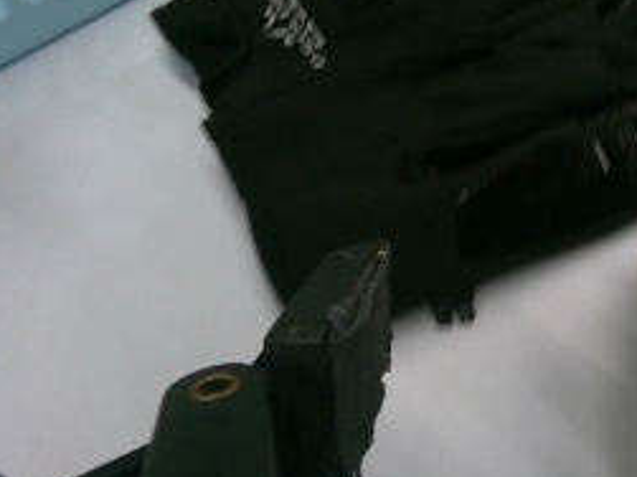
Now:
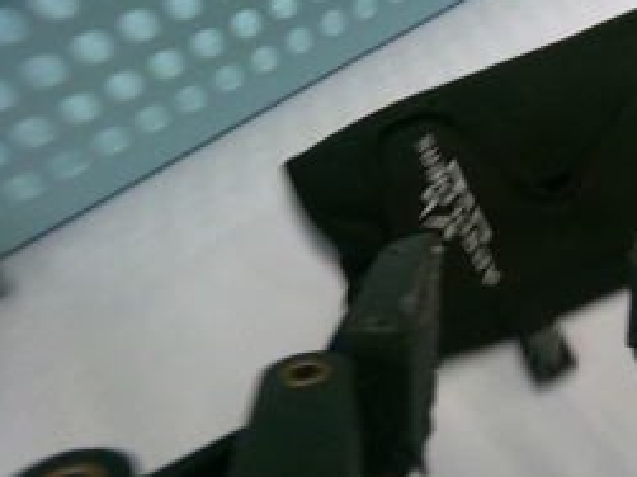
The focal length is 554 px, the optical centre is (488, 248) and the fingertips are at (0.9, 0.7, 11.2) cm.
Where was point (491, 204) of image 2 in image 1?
[321, 17]
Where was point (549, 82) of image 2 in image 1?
out of view
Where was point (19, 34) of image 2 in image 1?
out of view
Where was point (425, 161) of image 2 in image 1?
out of view
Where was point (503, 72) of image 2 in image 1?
out of view
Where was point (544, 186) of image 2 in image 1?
out of view
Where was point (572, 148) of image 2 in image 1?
out of view
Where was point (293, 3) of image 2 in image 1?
out of view
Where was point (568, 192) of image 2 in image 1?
[383, 0]
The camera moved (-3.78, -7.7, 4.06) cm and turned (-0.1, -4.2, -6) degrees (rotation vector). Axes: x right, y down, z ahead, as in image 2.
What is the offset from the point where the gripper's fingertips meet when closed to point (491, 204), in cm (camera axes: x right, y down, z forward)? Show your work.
Same point in image 1: (321, 17)
Lens distortion: small
With the camera's turn undone = (321, 17) rotated by (0.1, 4.2, 6) degrees = (389, 6)
Disparity in y = 6 − 204 = -198 px
Pixels from centre = 6 − 248 = -242 px
Depth = (focal length × move down − pixels from centre × move ahead) / disparity = (554 × (-7.7) − (-242) × 4.06) / (-198) = (-4265.8 − (-982.52)) / (-198) = -3283.28 / (-198) = 16.6 cm
Right of the camera = (x − centre x) × depth / focal length = (491 − 488) × 16.6 / 554 = 0.1 cm
Down from the camera = (y − centre y) × depth / focal length = (204 − 248) × 16.6 / 554 = -1.3 cm
From the fingertips = (right, down, depth) − fingertips = (0.1, -1.3, 16.6) − (0.9, 0.7, 11.2) = (-0.8, -2.0, 5.4) cm
Between the fingers? no
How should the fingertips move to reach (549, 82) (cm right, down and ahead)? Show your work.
Same point in image 1: out of view, so can't triangulate
Depth by eye ≈ 18.1 cm
Right of the camera = (x − centre x) × depth / focal length = (549 − 488) × 18.1 / 554 = 2.0 cm
Down from the camera = (y − centre y) × depth / focal length = (82 − 248) × 18.1 / 554 = -5.4 cm
From the fingertips = (right, down, depth) − fingertips = (2.0, -5.4, 18.1) − (0.9, 0.7, 11.2) = (1.1, -6.1, 6.9) cm
Between the fingers? no
